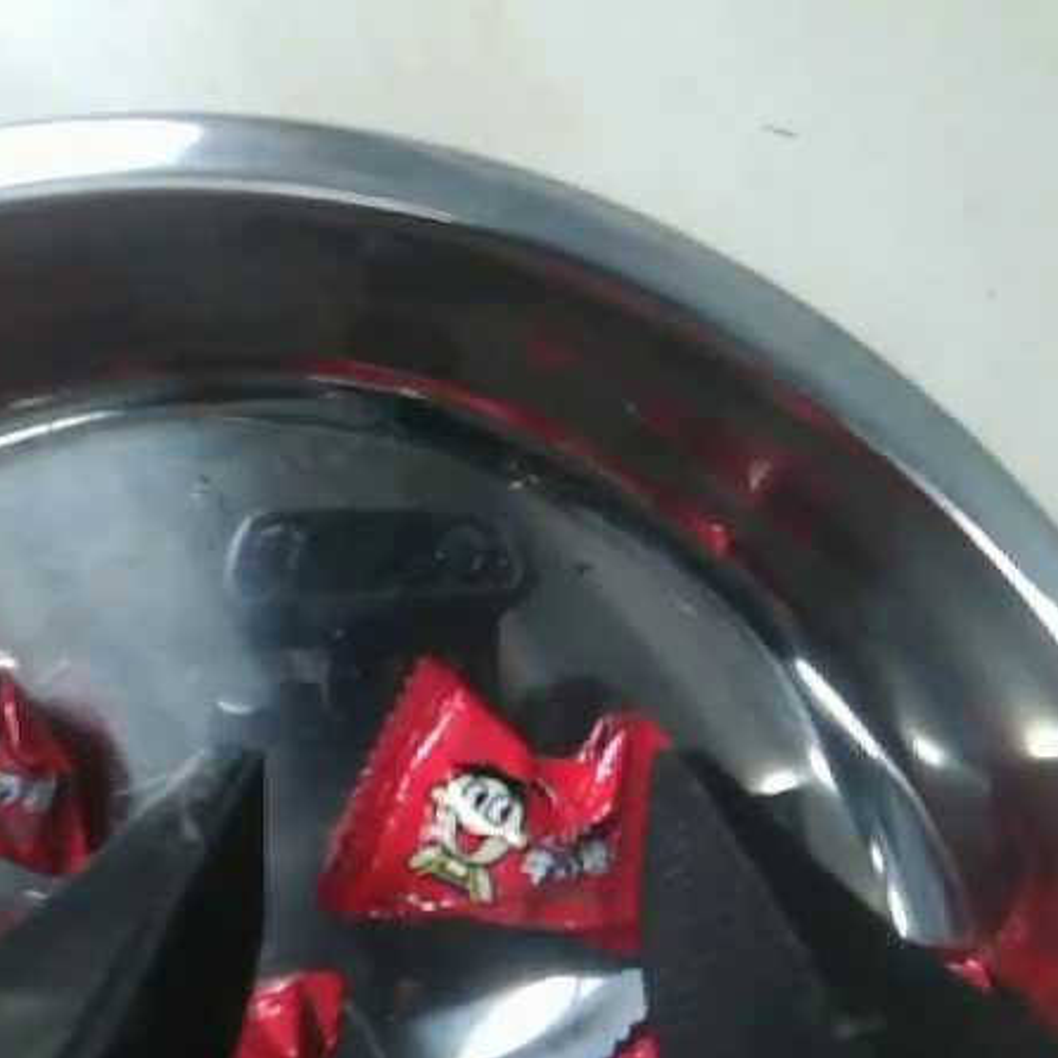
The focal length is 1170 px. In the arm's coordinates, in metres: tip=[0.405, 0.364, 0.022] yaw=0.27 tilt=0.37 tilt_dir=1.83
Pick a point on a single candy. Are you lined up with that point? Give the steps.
Single candy: pixel (480, 819)
Where the gripper would land: (457, 784)
Offset right in the image ≈ 0.002 m
Offset up in the image ≈ -0.005 m
Image right, in the arm's axes = (cos(yaw), sin(yaw)) = (cos(0.27), sin(0.27)) = (0.964, 0.267)
Image up, in the arm's axes = (-sin(yaw), cos(yaw)) = (-0.267, 0.964)
Move = offset right × image right + offset up × image up = 0.002 × (0.964, 0.267) + (-0.005) × (-0.267, 0.964) = (0.003, -0.004) m
New position = tip + move = (0.405, 0.364) + (0.003, -0.004) = (0.408, 0.360) m
Length of the move = √(0.003² + (-0.004)²) = 0.005 m
Lined up (within 0.02 m)? 0.005 < 0.02, so yes
